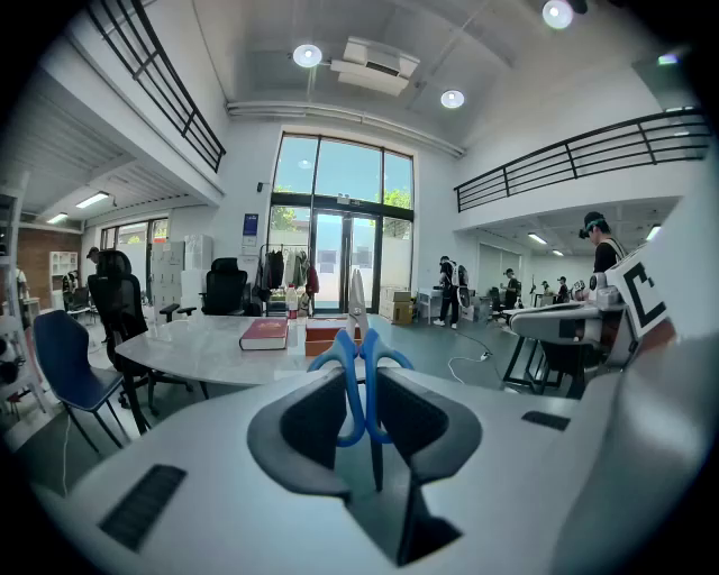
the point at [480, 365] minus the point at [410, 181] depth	-246 centimetres
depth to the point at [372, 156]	384 centimetres
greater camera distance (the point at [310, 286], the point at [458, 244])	the point at [458, 244]
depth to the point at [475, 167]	345 centimetres
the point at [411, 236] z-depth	428 centimetres
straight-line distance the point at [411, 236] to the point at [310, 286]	289 centimetres
